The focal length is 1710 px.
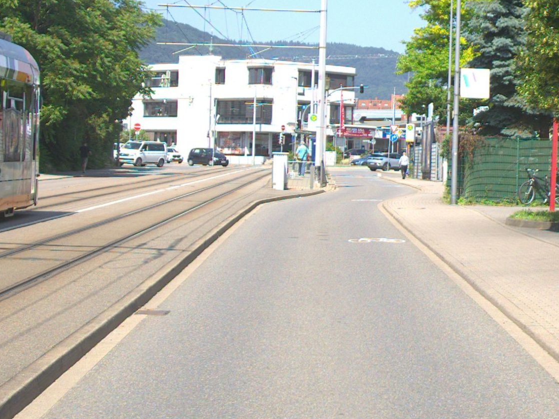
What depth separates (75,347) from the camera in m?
12.2

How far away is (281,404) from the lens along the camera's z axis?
34.2 ft

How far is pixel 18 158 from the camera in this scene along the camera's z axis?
29.7m

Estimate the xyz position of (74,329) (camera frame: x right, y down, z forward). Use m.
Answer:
(-1.59, 0.93, 13.39)

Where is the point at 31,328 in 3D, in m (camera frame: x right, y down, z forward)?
(-1.90, 0.91, 13.20)

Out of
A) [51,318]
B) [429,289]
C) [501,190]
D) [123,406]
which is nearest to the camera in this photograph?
[123,406]

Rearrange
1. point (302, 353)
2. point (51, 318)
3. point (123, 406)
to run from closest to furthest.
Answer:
point (123, 406) → point (302, 353) → point (51, 318)

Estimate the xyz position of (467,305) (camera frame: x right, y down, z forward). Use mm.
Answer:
(1894, 960, 17162)

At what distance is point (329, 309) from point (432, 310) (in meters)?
1.01

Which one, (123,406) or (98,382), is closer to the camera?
(123,406)

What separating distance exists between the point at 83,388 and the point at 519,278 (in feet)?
32.4

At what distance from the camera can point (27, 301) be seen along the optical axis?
1526 cm

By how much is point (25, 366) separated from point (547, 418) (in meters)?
3.38

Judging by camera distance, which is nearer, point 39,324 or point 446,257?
point 39,324

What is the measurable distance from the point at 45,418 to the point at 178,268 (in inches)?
421

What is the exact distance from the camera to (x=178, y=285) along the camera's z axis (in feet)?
64.0

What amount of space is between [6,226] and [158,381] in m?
16.8

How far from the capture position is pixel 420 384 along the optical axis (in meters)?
11.4

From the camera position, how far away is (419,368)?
12.2 meters

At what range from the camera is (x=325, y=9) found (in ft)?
237

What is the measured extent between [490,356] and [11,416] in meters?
4.64

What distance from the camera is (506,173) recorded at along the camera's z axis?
46985 mm

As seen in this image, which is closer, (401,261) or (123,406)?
(123,406)
